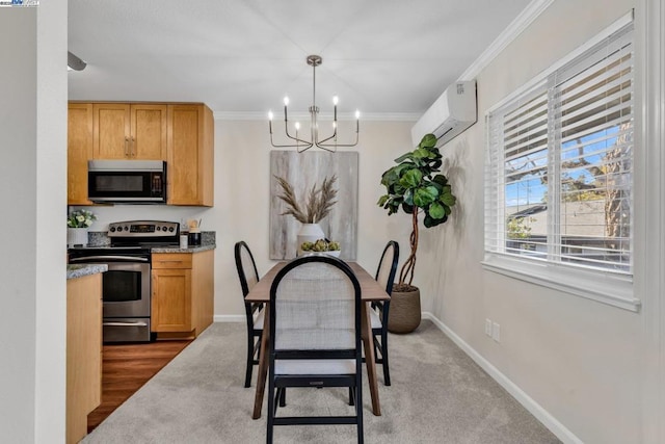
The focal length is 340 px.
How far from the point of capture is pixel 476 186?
9.39ft

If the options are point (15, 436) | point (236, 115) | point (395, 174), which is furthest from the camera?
point (236, 115)

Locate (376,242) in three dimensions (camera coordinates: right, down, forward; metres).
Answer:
(0.52, 0.25, 4.05)

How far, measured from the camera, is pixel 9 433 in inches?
41.9

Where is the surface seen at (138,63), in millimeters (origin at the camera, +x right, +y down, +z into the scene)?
(-1587, -1294, 2811)

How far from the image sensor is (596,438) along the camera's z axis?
5.08ft

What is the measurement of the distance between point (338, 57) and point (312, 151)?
1430 mm

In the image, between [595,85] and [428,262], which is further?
[428,262]

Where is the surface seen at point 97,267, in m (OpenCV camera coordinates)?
(-1.25, 0.24, 1.82)

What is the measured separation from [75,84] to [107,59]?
765mm

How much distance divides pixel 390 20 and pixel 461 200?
1684mm

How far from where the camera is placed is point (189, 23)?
2.24 metres

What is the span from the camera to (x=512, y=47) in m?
2.31

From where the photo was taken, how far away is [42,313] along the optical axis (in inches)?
42.1

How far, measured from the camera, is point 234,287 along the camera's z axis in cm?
400

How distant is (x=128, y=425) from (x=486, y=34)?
131 inches

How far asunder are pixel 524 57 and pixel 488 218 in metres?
1.13

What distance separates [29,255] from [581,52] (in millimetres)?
2415

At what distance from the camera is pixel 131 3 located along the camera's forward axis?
205 centimetres

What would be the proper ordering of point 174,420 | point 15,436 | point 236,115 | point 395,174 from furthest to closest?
1. point 236,115
2. point 395,174
3. point 174,420
4. point 15,436

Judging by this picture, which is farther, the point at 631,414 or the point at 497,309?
the point at 497,309

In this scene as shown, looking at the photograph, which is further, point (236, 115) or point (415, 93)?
point (236, 115)

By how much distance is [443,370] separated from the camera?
8.62 feet
